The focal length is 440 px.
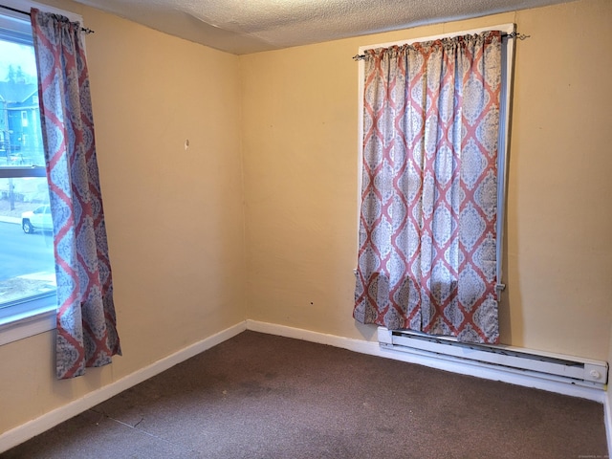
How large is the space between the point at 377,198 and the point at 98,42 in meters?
1.90

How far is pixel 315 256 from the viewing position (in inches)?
132

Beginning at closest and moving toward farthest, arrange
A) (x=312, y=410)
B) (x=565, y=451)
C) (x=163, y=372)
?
(x=565, y=451) < (x=312, y=410) < (x=163, y=372)

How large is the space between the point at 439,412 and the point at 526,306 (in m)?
0.85

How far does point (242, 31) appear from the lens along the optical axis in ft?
9.18

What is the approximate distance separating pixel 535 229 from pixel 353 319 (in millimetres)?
1372

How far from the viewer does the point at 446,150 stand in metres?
2.66

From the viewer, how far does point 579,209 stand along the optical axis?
8.07ft

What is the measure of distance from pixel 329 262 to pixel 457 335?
40.7 inches

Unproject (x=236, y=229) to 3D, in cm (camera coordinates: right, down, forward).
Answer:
(-57, 0, 356)

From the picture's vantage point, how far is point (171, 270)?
9.79 feet

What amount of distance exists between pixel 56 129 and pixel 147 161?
0.67m

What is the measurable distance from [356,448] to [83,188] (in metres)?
1.89

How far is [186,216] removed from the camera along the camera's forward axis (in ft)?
10.1

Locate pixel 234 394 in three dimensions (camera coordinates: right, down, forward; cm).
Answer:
(-43, 99, 263)

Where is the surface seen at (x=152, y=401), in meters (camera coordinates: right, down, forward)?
(-0.90, 1.01, 2.56)

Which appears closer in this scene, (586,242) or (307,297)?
(586,242)

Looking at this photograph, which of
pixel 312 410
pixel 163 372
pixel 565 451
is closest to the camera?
pixel 565 451

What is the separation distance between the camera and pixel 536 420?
233 cm

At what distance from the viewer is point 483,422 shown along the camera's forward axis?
2.32m

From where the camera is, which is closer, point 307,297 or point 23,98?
point 23,98

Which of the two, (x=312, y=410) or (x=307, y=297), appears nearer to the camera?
(x=312, y=410)

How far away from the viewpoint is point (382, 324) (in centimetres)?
302
